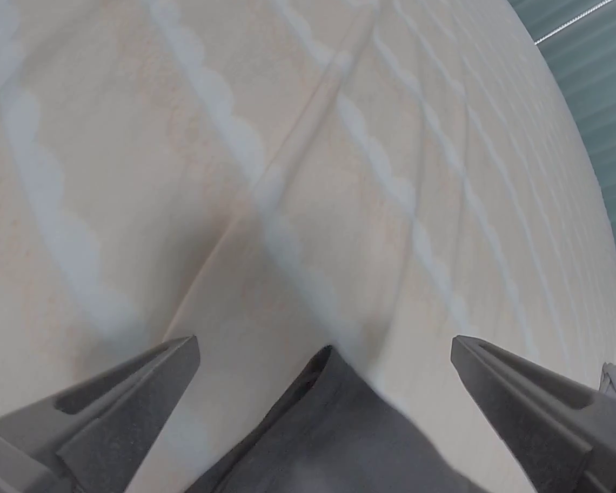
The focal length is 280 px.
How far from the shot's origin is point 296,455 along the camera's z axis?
10.1 centimetres

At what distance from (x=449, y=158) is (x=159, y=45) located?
19.6cm

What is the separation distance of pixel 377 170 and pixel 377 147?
0.049ft

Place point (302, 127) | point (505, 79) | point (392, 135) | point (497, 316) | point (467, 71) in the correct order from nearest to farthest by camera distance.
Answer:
point (302, 127) → point (392, 135) → point (497, 316) → point (467, 71) → point (505, 79)

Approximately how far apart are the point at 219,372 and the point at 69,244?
0.225ft

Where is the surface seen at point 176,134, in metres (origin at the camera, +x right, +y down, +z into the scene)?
(-0.053, -0.043, 0.099)

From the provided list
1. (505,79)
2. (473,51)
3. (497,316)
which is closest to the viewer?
(497,316)

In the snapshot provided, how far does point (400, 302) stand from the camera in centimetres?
14.4

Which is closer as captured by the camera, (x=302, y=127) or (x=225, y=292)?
(x=225, y=292)

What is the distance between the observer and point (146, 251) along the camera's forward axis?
0.091 meters

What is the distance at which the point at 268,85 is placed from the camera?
0.398 feet

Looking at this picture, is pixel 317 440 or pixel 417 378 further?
pixel 417 378

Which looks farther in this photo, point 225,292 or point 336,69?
point 336,69

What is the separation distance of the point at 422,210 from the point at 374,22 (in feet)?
0.495

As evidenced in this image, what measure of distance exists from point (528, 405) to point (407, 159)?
0.470 feet

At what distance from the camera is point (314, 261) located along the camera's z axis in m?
0.123

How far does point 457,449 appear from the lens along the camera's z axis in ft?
0.507

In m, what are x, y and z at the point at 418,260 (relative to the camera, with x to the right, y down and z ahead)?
(0.063, 0.009, 0.154)

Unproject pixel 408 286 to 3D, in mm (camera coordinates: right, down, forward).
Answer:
(54, 22, 147)

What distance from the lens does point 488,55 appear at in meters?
0.292

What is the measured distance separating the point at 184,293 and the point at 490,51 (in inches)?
19.05

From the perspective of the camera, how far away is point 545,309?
0.801 feet

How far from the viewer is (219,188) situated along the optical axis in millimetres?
106
